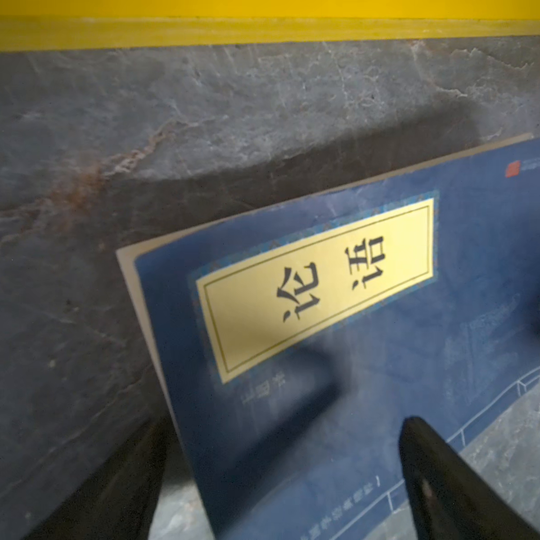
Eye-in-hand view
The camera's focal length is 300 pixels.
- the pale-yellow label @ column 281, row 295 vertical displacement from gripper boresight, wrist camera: 0.04 metres up
